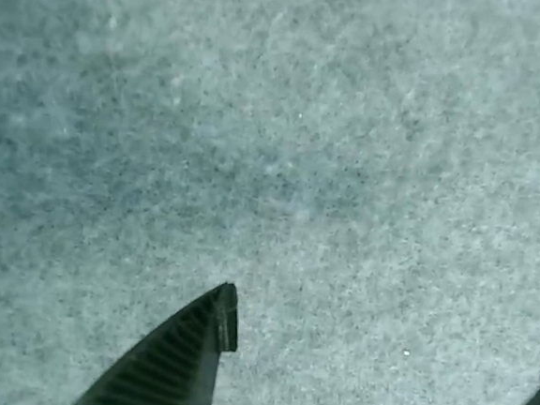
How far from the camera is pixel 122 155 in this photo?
154 mm

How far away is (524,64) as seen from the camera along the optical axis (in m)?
0.158

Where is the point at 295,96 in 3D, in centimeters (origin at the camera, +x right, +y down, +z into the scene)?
(0.9, -3.9, 15.6)

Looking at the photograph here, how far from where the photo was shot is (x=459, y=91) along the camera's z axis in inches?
6.23

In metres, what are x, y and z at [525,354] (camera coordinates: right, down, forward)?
(0.104, 0.062, 0.170)

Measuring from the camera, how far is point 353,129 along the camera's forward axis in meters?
0.158

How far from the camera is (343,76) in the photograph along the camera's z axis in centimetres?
15.6

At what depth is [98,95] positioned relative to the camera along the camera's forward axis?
151 mm

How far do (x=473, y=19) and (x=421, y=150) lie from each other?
0.051 meters

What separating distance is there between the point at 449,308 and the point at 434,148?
0.064 m

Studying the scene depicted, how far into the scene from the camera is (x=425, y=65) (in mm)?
157

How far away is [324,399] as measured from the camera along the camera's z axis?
0.168 m

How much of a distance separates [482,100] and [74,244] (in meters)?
0.161

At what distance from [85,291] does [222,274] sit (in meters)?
0.051

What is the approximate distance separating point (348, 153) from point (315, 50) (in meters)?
0.039

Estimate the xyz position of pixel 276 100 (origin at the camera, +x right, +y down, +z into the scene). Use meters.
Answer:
(0.002, -0.037, 0.155)

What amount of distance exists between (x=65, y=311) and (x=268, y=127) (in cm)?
10.3

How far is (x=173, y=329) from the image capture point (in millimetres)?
102
